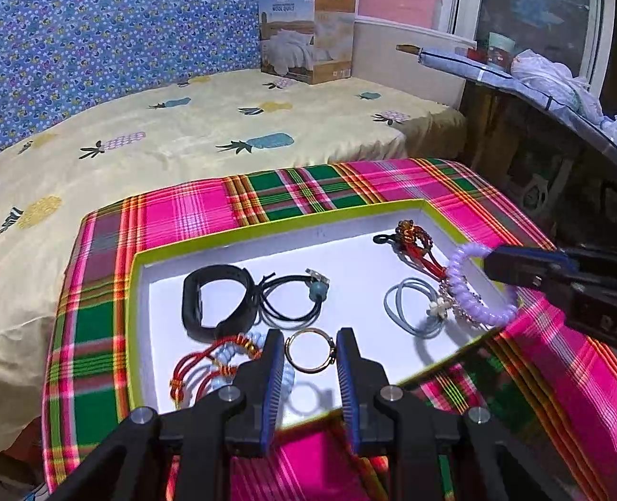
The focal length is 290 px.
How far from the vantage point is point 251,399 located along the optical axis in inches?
3.09

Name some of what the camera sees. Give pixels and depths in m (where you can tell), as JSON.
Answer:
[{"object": "black band", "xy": [213, 301]}, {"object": "cluttered shelf", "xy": [551, 82]}, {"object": "thin gold ring", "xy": [310, 350]}, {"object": "green-rimmed white tray", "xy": [134, 315], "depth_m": 0.167}, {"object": "cardboard box", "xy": [308, 35], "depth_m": 1.051}, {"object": "pale blue coil", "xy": [287, 375]}]

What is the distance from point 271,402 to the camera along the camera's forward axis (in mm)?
80

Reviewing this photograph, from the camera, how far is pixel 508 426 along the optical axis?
144mm

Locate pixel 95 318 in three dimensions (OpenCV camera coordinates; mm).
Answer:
(-170, 53, 183)

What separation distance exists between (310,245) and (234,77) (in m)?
1.299

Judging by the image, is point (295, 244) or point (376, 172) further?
point (376, 172)

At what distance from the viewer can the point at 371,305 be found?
220mm

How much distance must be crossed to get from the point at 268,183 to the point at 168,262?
0.166 metres

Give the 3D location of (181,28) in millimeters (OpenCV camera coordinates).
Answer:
(-561, -995, 931)

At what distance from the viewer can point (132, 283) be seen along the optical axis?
0.592ft

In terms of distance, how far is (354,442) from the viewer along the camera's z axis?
0.066 metres

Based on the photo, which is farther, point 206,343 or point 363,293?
point 363,293

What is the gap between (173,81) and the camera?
1.079m

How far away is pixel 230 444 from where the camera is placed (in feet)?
0.207

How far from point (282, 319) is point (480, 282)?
0.583 ft

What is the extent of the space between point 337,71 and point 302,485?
1543 millimetres

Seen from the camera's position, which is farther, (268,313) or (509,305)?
(268,313)
